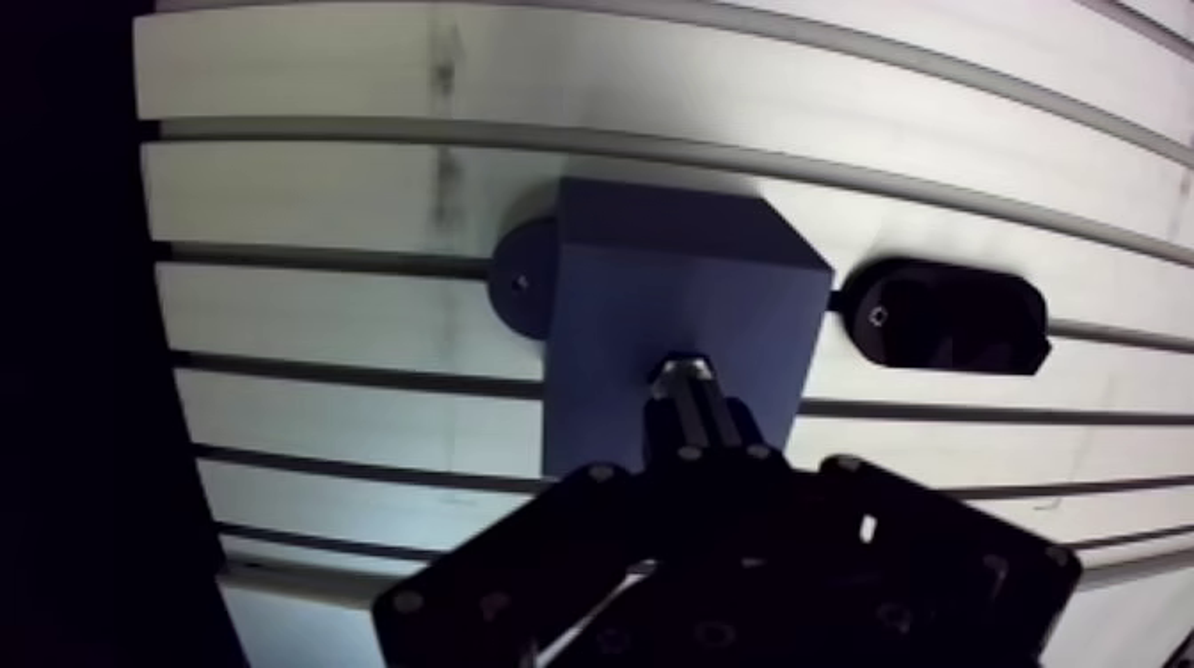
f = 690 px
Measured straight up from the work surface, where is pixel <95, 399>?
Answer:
roughly 4.5 centimetres
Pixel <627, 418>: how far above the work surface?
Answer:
roughly 7.1 centimetres
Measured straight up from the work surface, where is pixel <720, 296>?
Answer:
roughly 7.1 centimetres
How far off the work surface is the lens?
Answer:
roughly 23.2 centimetres
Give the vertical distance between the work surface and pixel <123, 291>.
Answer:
roughly 1.7 centimetres
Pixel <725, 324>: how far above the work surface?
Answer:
roughly 7.0 centimetres
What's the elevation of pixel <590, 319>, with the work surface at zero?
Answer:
roughly 7.1 centimetres
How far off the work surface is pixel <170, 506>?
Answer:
roughly 2.1 centimetres
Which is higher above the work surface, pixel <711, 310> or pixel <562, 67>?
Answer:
pixel <711, 310>
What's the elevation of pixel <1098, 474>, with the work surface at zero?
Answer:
roughly 0.0 centimetres
